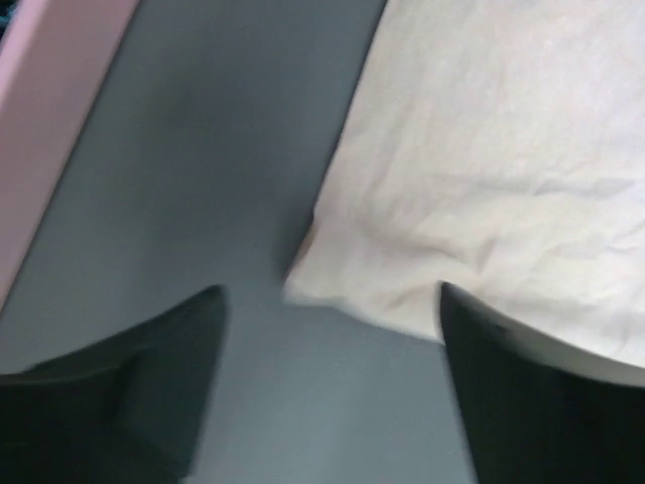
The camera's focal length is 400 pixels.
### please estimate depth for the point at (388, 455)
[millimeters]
247 mm from the camera.

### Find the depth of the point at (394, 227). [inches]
Close to 8.6 in.

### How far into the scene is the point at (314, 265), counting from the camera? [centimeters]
Roughly 21.5 cm from the viewpoint.

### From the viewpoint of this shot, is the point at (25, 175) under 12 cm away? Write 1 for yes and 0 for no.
0

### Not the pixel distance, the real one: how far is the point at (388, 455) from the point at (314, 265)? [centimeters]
approx 13.4 cm

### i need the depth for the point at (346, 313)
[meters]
I'd estimate 0.225 m.

